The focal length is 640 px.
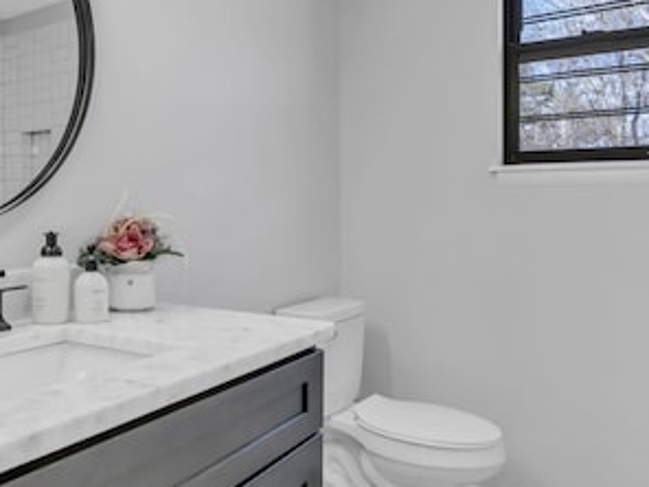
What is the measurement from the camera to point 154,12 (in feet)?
5.71

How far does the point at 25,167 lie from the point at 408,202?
1764 millimetres

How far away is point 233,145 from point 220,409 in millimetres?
1275

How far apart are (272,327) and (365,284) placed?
5.28 feet

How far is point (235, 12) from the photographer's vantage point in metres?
2.13

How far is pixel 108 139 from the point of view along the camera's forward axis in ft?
5.20

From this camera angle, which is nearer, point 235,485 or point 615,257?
point 235,485

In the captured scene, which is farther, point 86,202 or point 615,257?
point 615,257

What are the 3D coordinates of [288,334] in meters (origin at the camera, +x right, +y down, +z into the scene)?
(-0.08, 0.17, 1.24)

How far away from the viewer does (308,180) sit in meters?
2.63

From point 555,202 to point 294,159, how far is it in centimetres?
99

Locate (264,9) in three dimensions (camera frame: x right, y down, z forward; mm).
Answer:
(-231, -860, 2304)

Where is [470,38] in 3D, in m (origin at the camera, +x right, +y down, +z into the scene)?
(0.56, -0.83, 2.65)

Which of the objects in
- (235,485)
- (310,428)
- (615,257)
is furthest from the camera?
(615,257)

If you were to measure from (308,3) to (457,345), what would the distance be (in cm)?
153

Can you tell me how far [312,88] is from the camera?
2654mm

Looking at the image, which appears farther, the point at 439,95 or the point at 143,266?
the point at 439,95

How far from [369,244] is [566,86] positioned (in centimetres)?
98

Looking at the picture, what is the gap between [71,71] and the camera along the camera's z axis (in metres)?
1.46

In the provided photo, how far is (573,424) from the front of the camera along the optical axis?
8.48 ft

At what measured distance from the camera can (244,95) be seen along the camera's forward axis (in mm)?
2181

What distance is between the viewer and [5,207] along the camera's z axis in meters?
1.29

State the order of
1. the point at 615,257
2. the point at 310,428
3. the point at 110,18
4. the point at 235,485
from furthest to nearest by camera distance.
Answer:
the point at 615,257 → the point at 110,18 → the point at 310,428 → the point at 235,485
